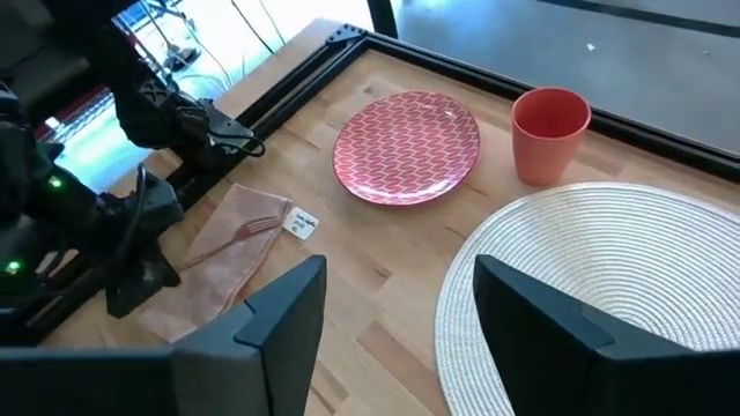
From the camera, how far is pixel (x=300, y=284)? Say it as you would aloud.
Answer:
three inches
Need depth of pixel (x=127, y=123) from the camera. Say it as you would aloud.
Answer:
twenty inches
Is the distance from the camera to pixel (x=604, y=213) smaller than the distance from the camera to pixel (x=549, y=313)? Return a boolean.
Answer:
false
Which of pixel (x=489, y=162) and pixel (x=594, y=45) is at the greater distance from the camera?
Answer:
pixel (x=594, y=45)
